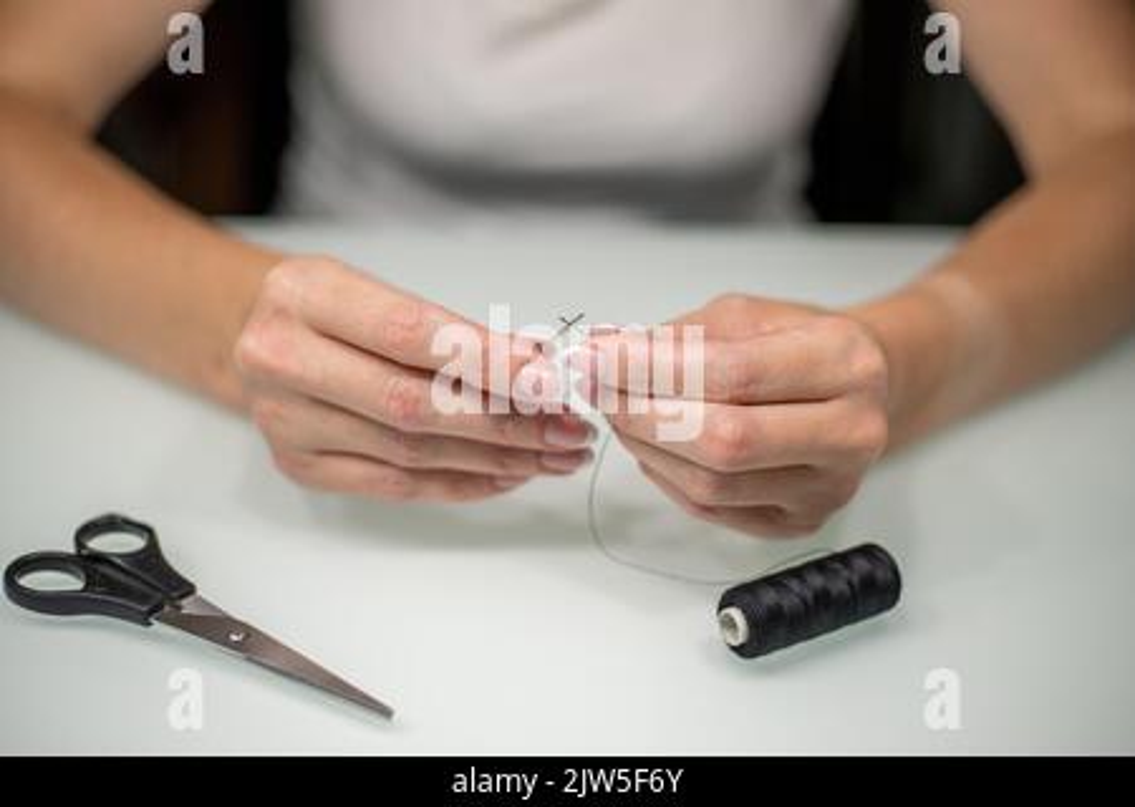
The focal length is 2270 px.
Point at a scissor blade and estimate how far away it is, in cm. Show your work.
Pixel: (268, 654)
Edge pixels: (165, 609), (392, 709)
Size in pixels = sqrt((392 - 165)**2 + (709 - 609)**2) = 248 px
True size ~ 6.5 cm
Depth = focal length * true size / size in pixels = 2270 * 6.5 / 248 = 59.5 cm
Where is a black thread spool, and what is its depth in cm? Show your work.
Pixel: (808, 601)
Edge pixels: (722, 629), (896, 571)
Size in pixels = sqrt((896 - 722)**2 + (629 - 571)**2) = 183 px
True size ~ 4.9 cm
Depth = focal length * true size / size in pixels = 2270 * 4.9 / 183 = 60.8 cm
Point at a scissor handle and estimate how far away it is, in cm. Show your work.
Pixel: (134, 558)
Edge pixels: (87, 523), (195, 591)
Size in pixels = sqrt((195 - 87)**2 + (591 - 523)**2) = 128 px
True size ~ 3.5 cm
Depth = focal length * true size / size in pixels = 2270 * 3.5 / 128 = 62.1 cm
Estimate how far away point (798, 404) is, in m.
0.612
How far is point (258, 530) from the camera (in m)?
0.649
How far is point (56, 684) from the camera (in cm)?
59.1
